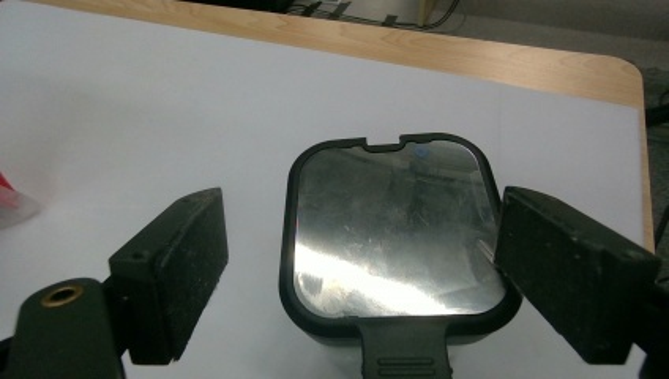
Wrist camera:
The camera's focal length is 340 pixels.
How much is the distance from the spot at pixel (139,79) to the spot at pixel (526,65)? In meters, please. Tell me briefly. Between the spot at pixel (139,79) and the spot at pixel (526,65), the distance is 0.354 meters.
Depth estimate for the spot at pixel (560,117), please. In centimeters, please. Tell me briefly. Seen from the camera, the spot at pixel (560,117) lies at a depth of 23.6 centimeters.
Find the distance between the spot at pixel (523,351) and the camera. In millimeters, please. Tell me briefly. The estimated depth of the spot at pixel (523,351) from the camera is 159 millimeters.
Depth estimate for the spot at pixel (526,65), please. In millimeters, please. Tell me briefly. Relative to the camera, the spot at pixel (526,65) sits at a depth of 297 millimeters.
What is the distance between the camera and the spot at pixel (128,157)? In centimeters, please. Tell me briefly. Measured from the camera, the spot at pixel (128,157) is 26.8 centimeters away.
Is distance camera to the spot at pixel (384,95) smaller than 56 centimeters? Yep
